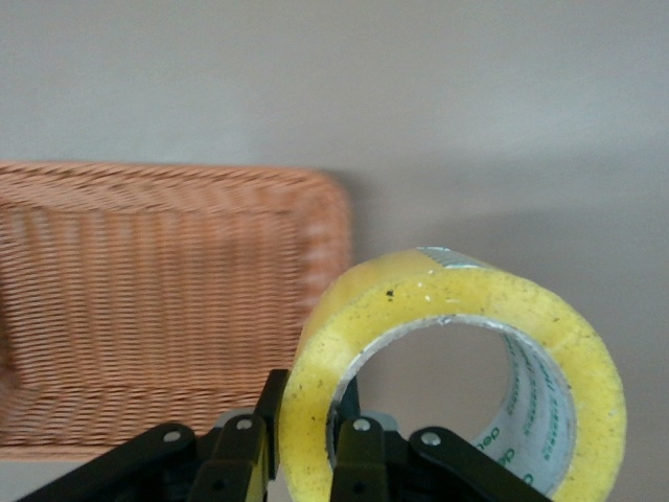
1. Is the gap between the camera and the surface at [615, 349] smaller than 20 centimetres? Yes or no?
no
2. If I'm looking through this camera, how far away is the surface at [186, 237]?
35.5 centimetres
3. What's the range from the camera to the surface at [326, 273]?
32.2 centimetres
4. what is distance of the surface at [566, 108] to the camera
34.2 centimetres
5. Report the depth value at the surface at [60, 38].
32.4 centimetres
6. For this image, determine the depth of the surface at [545, 465].
13.8 centimetres
7. Quick one: depth of the surface at [341, 80]?
33.4 centimetres
